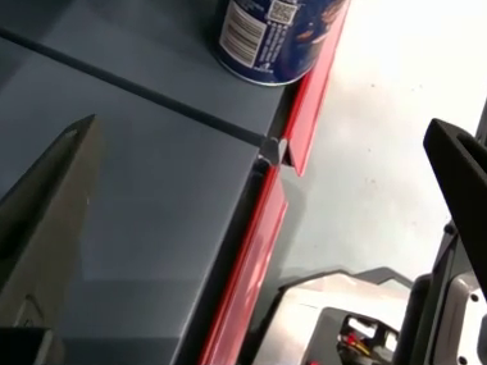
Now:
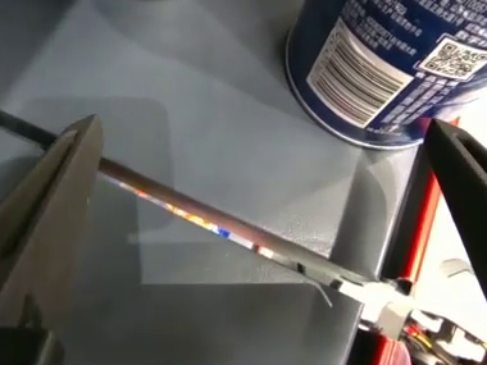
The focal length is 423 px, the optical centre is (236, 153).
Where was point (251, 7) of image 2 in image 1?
[188, 8]
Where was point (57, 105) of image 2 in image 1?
[70, 55]
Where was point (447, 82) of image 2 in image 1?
[282, 26]
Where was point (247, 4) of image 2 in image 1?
[186, 7]
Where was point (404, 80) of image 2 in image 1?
[263, 27]
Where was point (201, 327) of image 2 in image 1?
[158, 168]
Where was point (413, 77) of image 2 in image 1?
[266, 25]
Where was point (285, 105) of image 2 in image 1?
[208, 59]
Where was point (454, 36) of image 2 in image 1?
out of view
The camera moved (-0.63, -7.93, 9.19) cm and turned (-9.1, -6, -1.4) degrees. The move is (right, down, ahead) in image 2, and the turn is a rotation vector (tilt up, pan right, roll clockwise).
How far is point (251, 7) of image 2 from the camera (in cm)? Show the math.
Same point in image 1: (188, 8)
Lens distortion: small
Without the rotation = (188, 8) rotated by (9.1, 6, 1.4) degrees = (235, -72)
Parallax in y = -72 - 7 = -79 px
Pixels from centre = -72 - 153 = -225 px
Depth = (focal length * move down - pixels from centre * move ahead) / parallax = (423 * (-7.93) - (-225) * 9.19) / (-79) = (-3354.39 - (-2067.75)) / (-79) = -1286.64 / (-79) = 16.3 cm
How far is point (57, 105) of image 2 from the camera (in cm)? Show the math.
Same point in image 1: (70, 55)
Lens distortion: small
Without the rotation = (70, 55) rotated by (9.1, 6, 1.4) degrees = (116, -18)
Parallax in y = -18 - 105 = -123 px
Pixels from centre = -18 - 153 = -171 px
Depth = (focal length * move down - pixels from centre * move ahead) / parallax = (423 * (-7.93) - (-171) * 9.19) / (-123) = (-3354.39 - (-1571.49)) / (-123) = -1782.9 / (-123) = 14.5 cm
